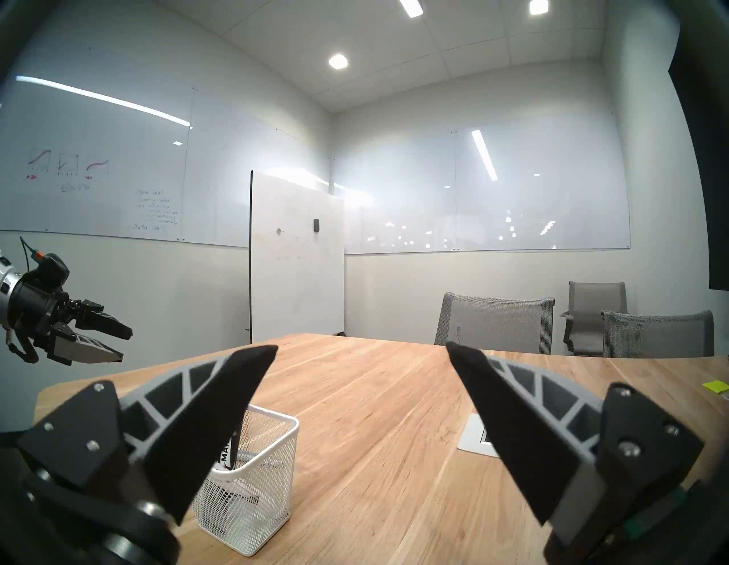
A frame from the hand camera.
> ok so the point at 302,105 and the point at 487,192, which one is further away from the camera in this shot
the point at 302,105
> Tell me how far into the scene the point at 473,230 sits, measured from the camera.
approximately 8.3 ft
> Compare the depth of the point at 132,448 and the point at 118,157. Which is farther?
the point at 118,157
> Taking 5 ft as the threshold, is the point at 291,123 beyond it from the camera?
yep
